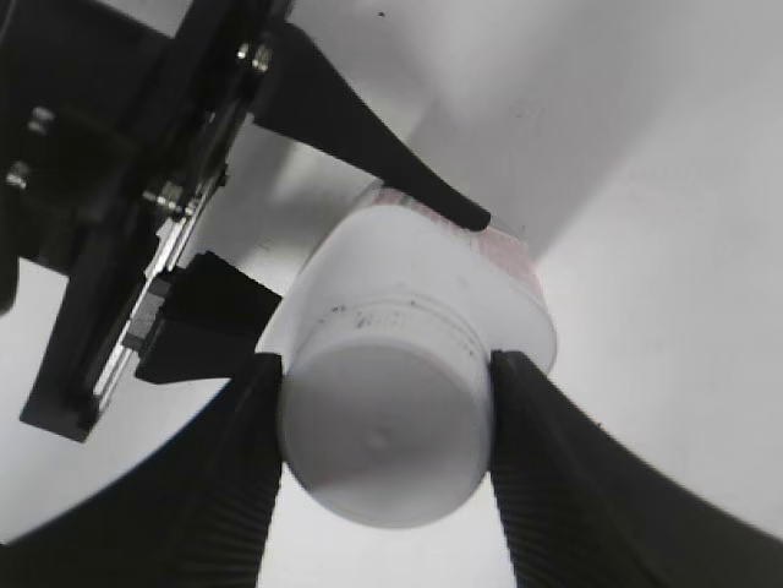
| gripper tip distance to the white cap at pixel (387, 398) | 31 millimetres |
